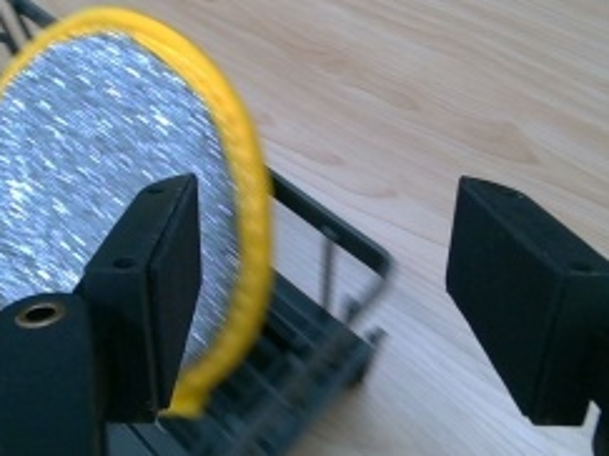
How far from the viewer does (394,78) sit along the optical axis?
317 millimetres

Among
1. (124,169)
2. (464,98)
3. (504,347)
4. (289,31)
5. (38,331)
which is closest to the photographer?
(38,331)

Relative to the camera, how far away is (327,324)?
229mm

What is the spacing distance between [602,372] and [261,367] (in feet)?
0.53

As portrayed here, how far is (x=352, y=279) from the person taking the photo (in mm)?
249

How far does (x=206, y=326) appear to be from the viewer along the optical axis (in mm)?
137

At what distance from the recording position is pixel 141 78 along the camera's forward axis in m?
0.14

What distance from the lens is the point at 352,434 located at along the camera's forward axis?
0.21m

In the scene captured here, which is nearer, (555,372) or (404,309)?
(555,372)

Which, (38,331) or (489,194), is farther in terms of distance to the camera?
(489,194)

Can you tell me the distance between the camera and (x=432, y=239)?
0.26 meters

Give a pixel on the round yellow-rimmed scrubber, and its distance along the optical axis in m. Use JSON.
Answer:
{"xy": [104, 189], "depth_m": 0.152}

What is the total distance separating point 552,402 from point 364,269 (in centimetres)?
17.2

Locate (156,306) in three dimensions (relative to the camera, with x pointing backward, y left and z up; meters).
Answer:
(-0.073, 0.020, -0.011)

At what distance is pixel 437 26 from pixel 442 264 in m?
0.17

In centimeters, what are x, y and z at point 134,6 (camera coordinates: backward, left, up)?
(-35.9, 11.6, 15.1)

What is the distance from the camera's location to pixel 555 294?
7.4 cm

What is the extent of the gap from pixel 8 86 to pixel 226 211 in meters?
0.09
